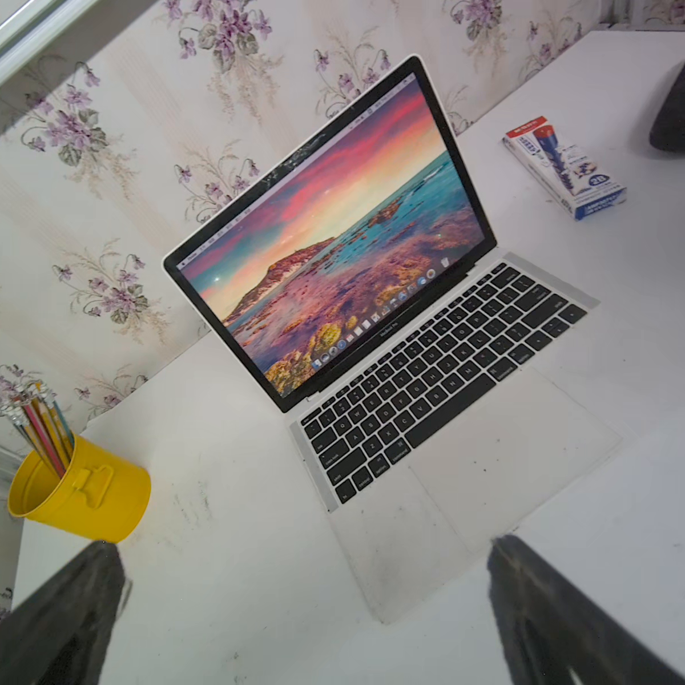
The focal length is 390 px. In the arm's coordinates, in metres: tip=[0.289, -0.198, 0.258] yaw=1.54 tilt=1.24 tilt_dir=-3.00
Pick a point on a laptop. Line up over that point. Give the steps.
Laptop: pixel (348, 277)
Going straight down, the gripper lands at: (467, 649)
Gap right in the image ≈ -0.030 m
Gap up in the image ≈ 0.285 m
Image right, in the arm's axes = (cos(yaw), sin(yaw)) = (cos(1.54), sin(1.54)) = (0.031, 1.000)
Image up, in the arm's axes = (-sin(yaw), cos(yaw)) = (-1.000, 0.031)
Move = gap right · image right + gap up · image up = -0.030 · (0.031, 1.000) + 0.285 · (-1.000, 0.031) = (-0.286, -0.021) m
Goal = tip + move = (0.289, -0.198) + (-0.286, -0.021) = (0.003, -0.219) m
Distance to move = √((-0.286)² + (-0.021)²) = 0.287 m
Lined up already (within 0.02 m)? 0.287 ≥ 0.02, so no
